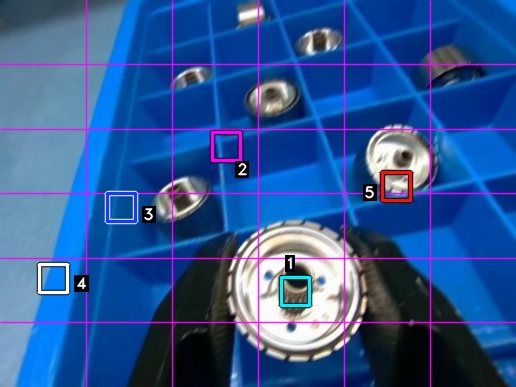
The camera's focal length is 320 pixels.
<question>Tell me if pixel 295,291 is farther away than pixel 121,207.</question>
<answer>no</answer>
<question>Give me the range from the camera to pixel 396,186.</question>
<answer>~151 millimeters</answer>
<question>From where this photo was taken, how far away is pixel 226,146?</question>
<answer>~169 millimeters</answer>
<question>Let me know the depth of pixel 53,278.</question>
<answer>~106 millimeters</answer>
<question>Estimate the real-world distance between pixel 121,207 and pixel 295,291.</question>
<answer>~97 millimeters</answer>
